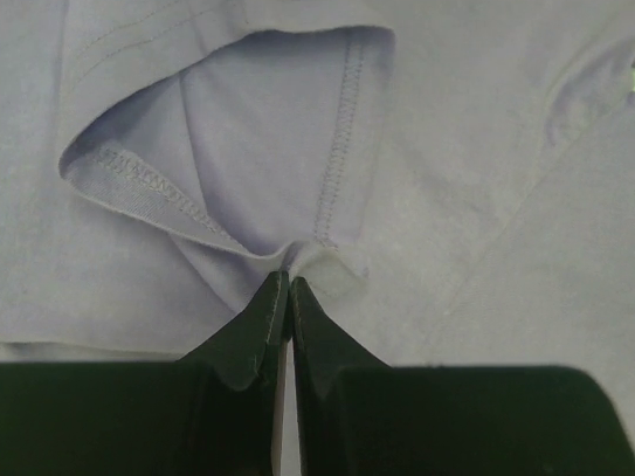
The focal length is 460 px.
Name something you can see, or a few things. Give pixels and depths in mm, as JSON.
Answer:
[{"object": "plain lavender-purple t-shirt", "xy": [488, 121], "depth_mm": 189}]

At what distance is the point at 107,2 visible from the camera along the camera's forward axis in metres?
0.141

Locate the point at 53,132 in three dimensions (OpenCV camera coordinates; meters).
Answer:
(-0.089, -0.035, 0.148)

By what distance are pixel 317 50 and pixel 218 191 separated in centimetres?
6.4

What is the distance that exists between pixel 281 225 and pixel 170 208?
42mm

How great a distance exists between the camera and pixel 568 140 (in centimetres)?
19.9

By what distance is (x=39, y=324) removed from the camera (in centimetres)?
14.7

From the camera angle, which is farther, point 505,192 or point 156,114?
point 505,192

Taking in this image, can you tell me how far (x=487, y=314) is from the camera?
202 mm

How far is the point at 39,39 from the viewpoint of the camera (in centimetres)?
14.6

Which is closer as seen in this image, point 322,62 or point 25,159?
point 25,159

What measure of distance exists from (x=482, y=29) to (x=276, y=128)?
0.092m

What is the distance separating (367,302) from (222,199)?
72mm

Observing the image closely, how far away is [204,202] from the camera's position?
0.524 ft

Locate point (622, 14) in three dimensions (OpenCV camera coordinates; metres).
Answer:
(0.129, -0.095, 0.198)

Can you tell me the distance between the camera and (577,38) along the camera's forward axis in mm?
194

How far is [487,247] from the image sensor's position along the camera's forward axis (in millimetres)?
197
